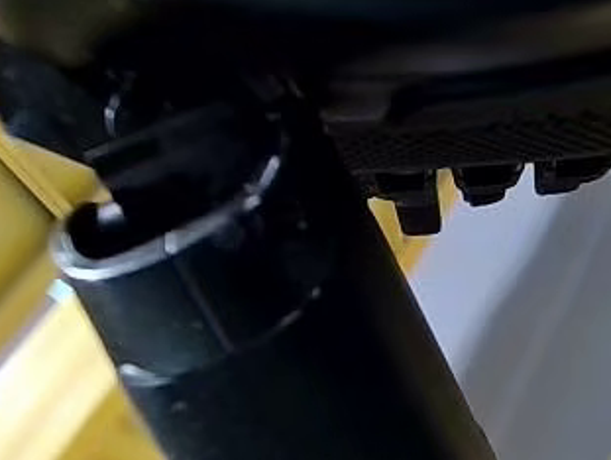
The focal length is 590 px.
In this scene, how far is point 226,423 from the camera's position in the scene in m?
0.061

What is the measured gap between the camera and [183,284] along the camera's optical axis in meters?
0.058

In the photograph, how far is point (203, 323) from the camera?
5.9 cm

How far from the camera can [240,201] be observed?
5.7 cm

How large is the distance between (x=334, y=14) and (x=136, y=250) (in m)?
0.028

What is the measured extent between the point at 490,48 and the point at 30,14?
4.0 cm

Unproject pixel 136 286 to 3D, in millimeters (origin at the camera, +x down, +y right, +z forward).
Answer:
(5, -15, 60)

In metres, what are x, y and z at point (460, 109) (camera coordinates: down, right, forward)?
(-0.012, 0.016, 0.062)

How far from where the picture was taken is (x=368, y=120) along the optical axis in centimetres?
6.4

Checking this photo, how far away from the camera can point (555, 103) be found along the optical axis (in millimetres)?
61

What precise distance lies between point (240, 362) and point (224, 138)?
21 millimetres

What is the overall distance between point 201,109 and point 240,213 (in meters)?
0.011

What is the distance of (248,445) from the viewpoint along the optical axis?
61 mm

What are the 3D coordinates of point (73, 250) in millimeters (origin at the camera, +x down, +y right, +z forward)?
(2, -22, 64)

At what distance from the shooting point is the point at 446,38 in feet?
0.179

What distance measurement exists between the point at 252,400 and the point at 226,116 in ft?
0.090

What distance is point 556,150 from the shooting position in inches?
2.83

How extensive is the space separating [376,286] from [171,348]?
0.021 metres
